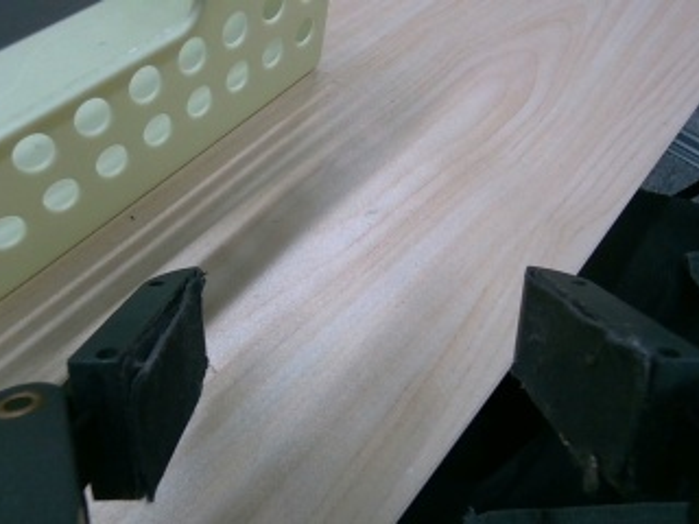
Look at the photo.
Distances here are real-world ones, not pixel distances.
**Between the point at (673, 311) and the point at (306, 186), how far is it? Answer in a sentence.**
As the crow flies, the point at (306, 186) to the point at (673, 311) is 217 mm.

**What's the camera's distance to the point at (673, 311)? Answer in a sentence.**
In camera coordinates, the point at (673, 311) has a depth of 257 mm.

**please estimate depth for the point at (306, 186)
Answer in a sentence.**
The camera sees the point at (306, 186) at a depth of 153 mm.

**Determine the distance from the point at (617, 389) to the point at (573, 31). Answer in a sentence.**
Measured in 3D, the distance from the point at (617, 389) to the point at (573, 31) is 191 mm.

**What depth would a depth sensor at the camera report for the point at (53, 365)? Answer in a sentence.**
In camera coordinates, the point at (53, 365) has a depth of 116 mm.

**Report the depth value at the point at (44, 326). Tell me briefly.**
The depth at the point at (44, 326) is 120 mm.

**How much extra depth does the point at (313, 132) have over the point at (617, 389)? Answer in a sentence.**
The distance from the camera to the point at (313, 132) exceeds that to the point at (617, 389) by 93 mm.

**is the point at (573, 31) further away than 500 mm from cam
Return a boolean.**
false

